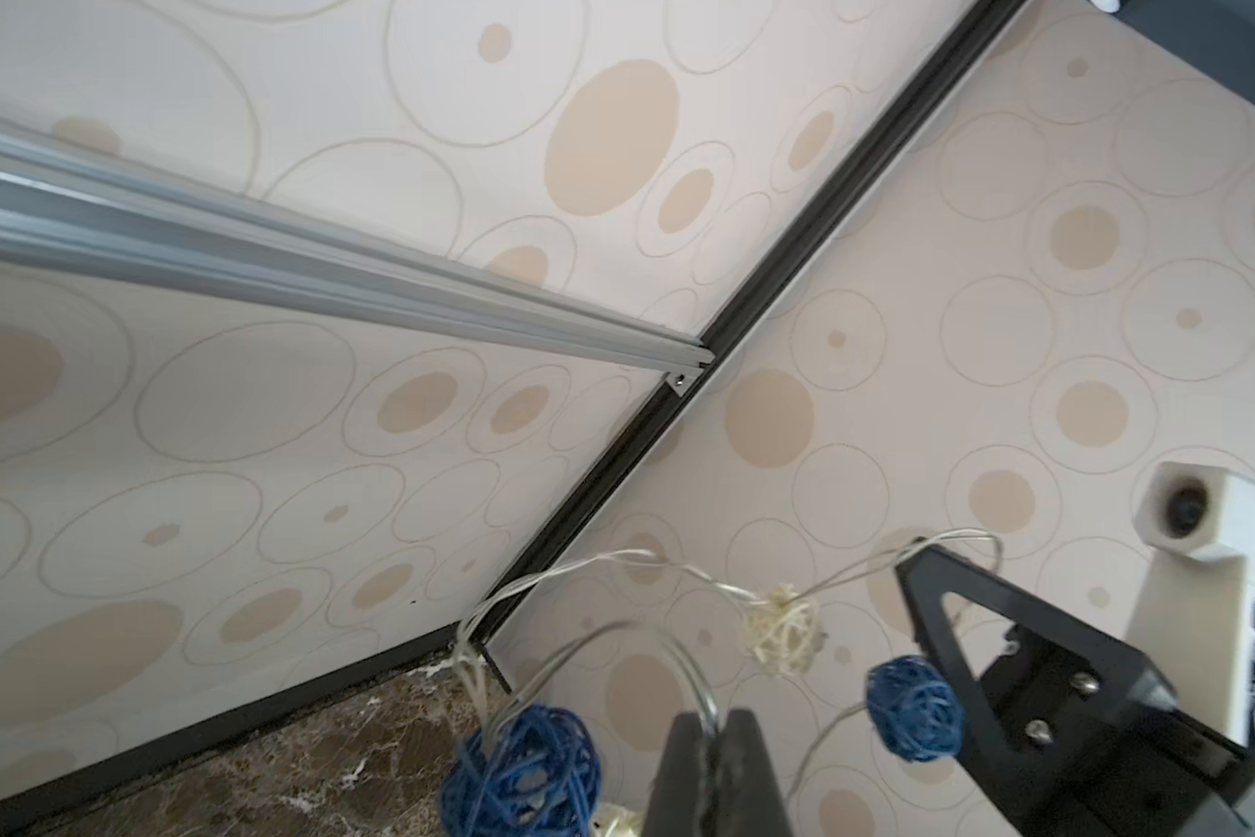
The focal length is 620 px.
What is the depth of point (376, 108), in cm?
28.1
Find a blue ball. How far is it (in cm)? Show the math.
Location: (913, 705)
Endpoints: (877, 730), (953, 692)
Size in the image = √((953 − 877)² + (730 − 692)²) = 85 px
True size ≈ 2.6 cm
Depth = focal length × true size / size in the image = 620 × 2.6 / 85 = 19.0 cm
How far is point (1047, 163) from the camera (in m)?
0.612
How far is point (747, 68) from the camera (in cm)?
44.4
